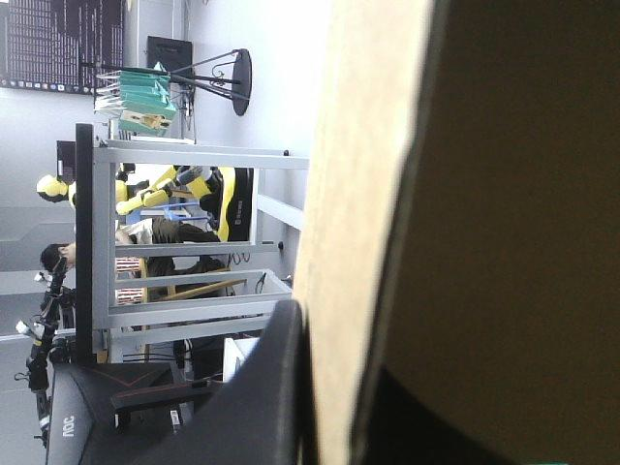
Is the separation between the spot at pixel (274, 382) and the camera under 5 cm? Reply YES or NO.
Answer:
NO
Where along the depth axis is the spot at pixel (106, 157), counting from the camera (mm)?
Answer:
About 1492 mm
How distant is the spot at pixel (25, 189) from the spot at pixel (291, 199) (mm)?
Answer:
About 3331 mm
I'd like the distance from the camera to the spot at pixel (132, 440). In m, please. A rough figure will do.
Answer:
About 1.44 m
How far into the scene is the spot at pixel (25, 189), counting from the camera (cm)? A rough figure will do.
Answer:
About 500 cm
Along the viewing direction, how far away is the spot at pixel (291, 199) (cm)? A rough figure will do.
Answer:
About 320 cm
